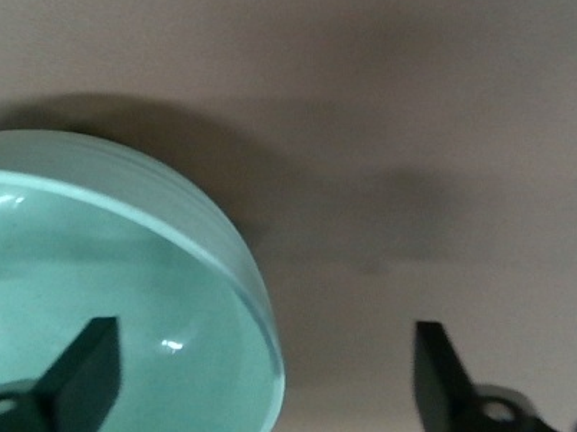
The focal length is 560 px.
Please say if the green bowl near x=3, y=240 is on the left or right of the tool. Tell me briefly. -> Left.
Along the gripper frame's vertical axis, how far is the green bowl from where the gripper points? Tell me briefly. -> Approximately 23 millimetres up.
Going 40 millimetres along the direction the fingers point: short of the green bowl still? -> No.
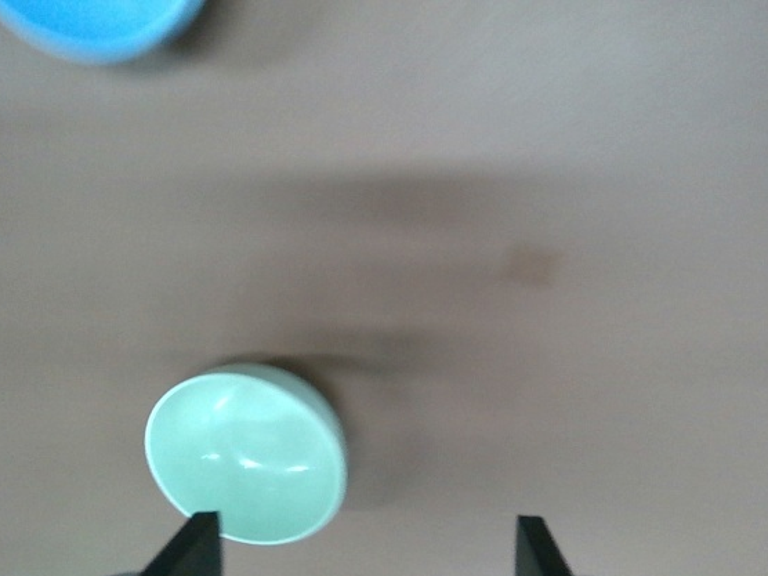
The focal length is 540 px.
Please say if the green bowl near x=243, y=441 is on the left or right of the tool. Tell me briefly. -> Left.
Along the gripper frame's vertical axis, how far is the blue bowl near x=80, y=31 from where the gripper points? Tell me briefly. -> Approximately 207 millimetres up.
Going 300 millimetres along the direction the fingers point: short of the blue bowl near x=80, y=31 still? -> No.
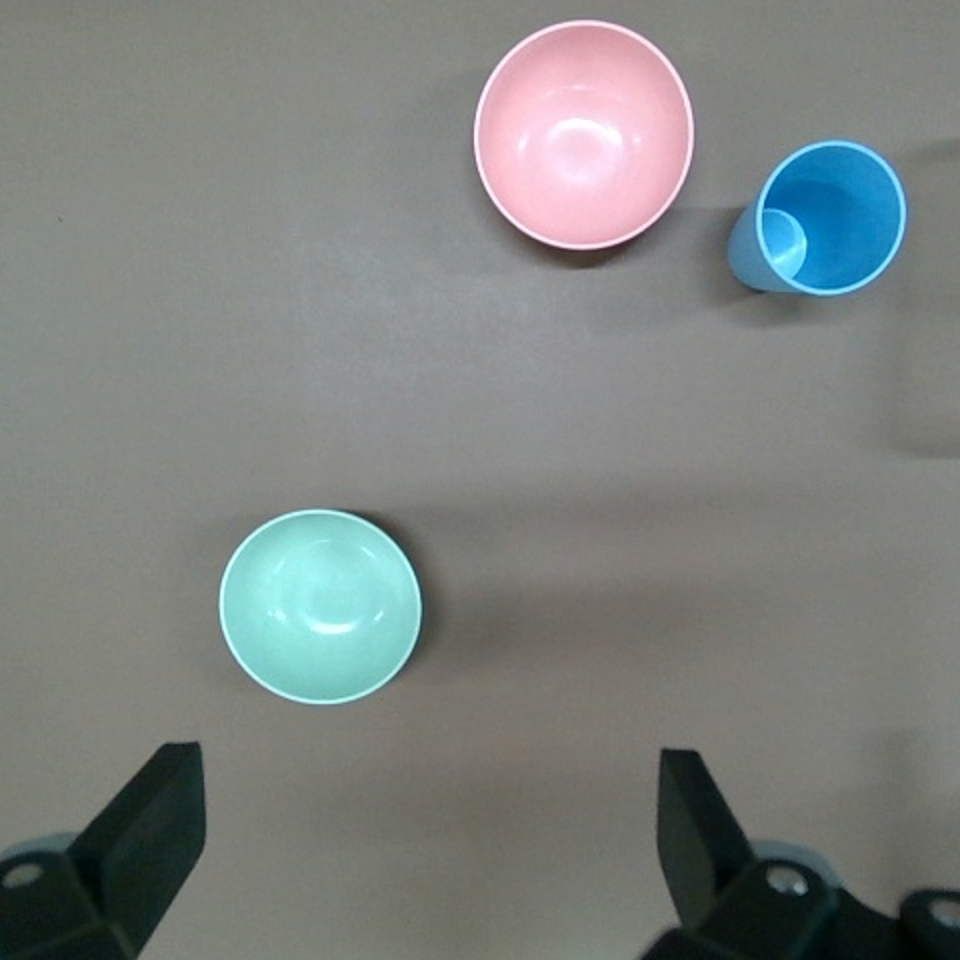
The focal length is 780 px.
Please say if the green bowl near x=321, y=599 is on the left or right of the tool. Tell me briefly. -> Left.
Going 240 millimetres along the direction the fingers point: short of the green bowl still? -> Yes.
